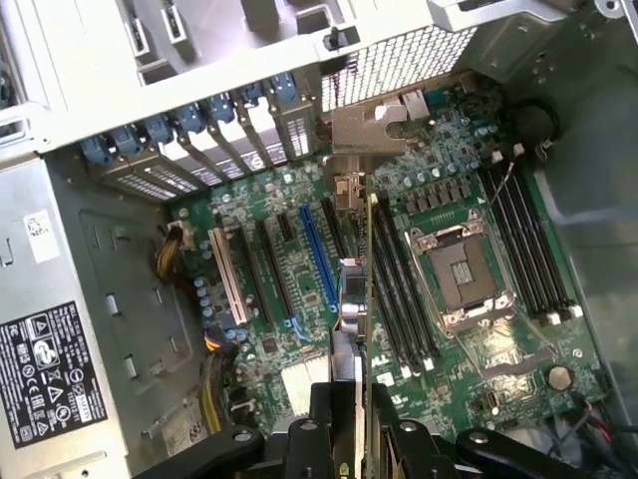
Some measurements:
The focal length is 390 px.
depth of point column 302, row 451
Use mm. 85 millimeters
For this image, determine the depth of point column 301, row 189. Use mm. 358 millimeters
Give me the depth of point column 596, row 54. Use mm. 242 millimeters
